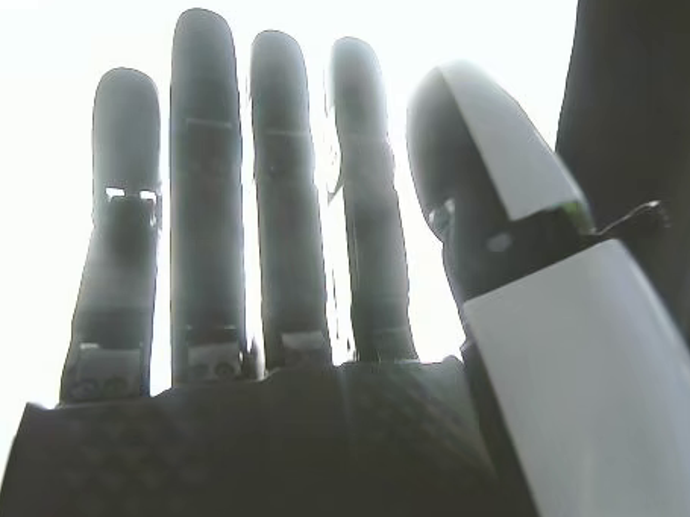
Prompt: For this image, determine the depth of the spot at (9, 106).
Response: 32.6 centimetres

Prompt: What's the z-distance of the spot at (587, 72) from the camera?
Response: 53.4 centimetres

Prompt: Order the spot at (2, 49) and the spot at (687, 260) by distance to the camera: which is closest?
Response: The spot at (2, 49)

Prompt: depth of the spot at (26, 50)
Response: 31.9 centimetres

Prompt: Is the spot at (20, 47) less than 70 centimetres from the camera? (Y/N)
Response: Y

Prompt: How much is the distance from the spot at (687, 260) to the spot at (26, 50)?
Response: 71.7 centimetres

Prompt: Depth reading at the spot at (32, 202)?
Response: 35.3 centimetres

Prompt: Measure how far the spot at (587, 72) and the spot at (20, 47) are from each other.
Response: 52.7 centimetres

